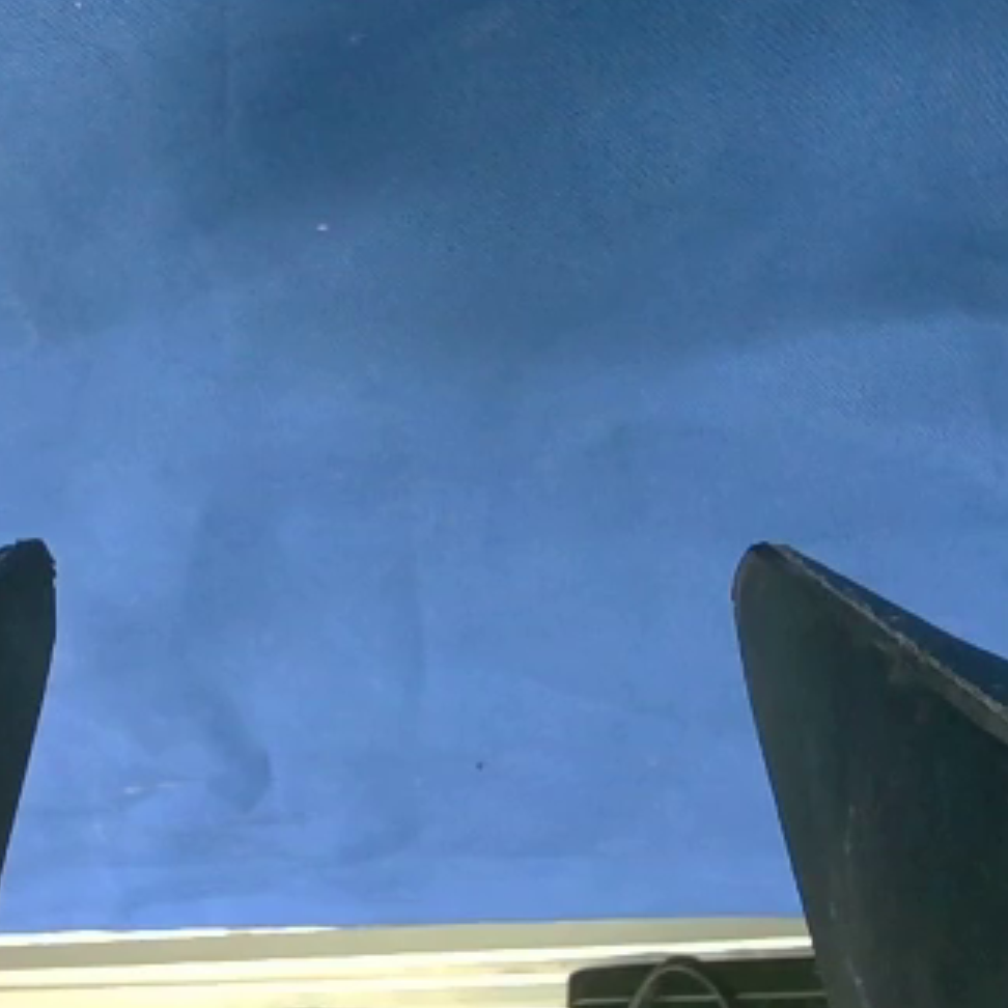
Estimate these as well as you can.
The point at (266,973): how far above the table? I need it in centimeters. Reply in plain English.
The point at (266,973) is 0.0 cm above the table.
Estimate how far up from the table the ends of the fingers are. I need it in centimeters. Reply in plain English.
The tool tip's height over the table is 4.5 cm.
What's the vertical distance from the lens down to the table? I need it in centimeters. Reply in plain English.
The camera is 13.4 cm above the table.
